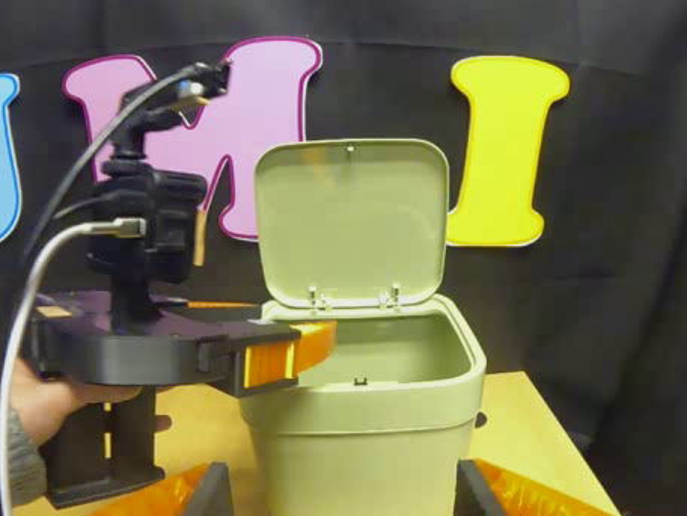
* **width across the lid at (354,195):** 7.4 in
* **the bin at (360,436) distance from viewpoint:** 13.4 in
